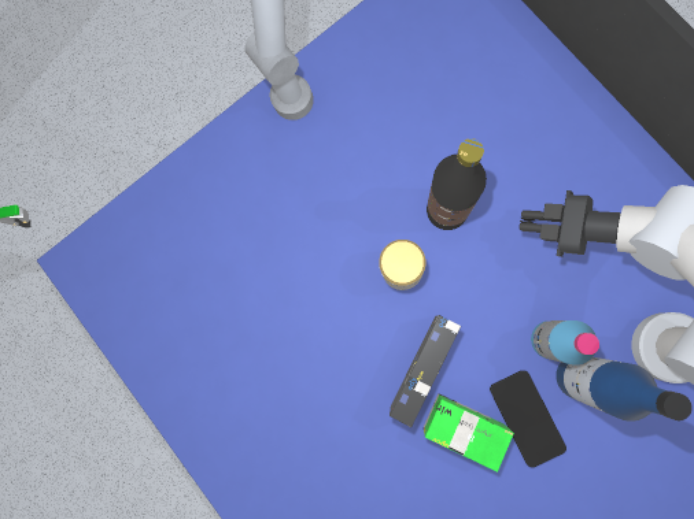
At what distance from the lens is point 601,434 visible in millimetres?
784

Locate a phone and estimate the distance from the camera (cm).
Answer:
[528, 418], 79.4 cm

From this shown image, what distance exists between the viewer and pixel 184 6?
1.90m

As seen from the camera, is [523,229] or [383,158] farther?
[383,158]

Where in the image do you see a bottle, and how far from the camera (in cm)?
(620, 390), 59.1 cm

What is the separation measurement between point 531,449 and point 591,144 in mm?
551

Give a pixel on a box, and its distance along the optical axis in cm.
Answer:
(468, 432), 74.3 cm

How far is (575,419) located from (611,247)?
307mm

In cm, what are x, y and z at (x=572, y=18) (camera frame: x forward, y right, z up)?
(82.0, 39.1, 41.8)

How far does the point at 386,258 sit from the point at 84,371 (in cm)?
145.8

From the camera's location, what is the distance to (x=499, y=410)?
80.2cm

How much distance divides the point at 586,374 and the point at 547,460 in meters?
0.20

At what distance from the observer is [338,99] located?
3.009ft

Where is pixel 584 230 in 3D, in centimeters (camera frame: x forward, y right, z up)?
(69.0, 35.2, 4.3)

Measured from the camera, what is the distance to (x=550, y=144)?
2.820 feet

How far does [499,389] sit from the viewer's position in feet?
2.64

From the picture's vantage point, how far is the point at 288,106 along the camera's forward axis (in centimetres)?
88.9

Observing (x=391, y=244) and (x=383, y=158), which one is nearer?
(x=391, y=244)

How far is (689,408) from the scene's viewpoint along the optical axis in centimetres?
50.3
